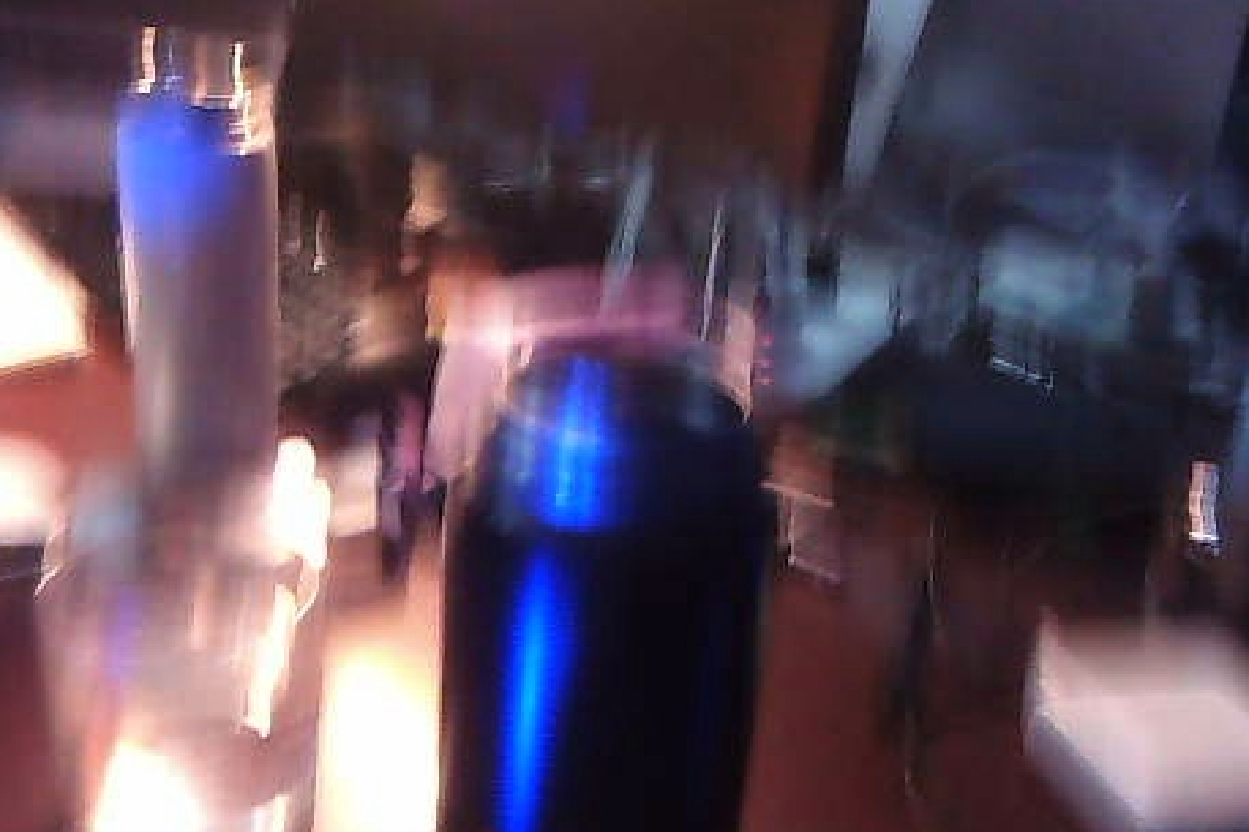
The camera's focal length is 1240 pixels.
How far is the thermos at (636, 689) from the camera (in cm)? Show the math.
Physical span ≈ 5.7 cm
Edges: (445, 674), (755, 699)
Span in pixels = sqrt((755 - 445)^2 + (699 - 674)^2) = 311 px
Depth = focal length * physical span / span in pixels = 1240 * 5.7 / 311 = 22.7 cm
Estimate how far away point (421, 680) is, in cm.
46.8
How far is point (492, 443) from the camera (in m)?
0.228
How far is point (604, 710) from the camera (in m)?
0.212
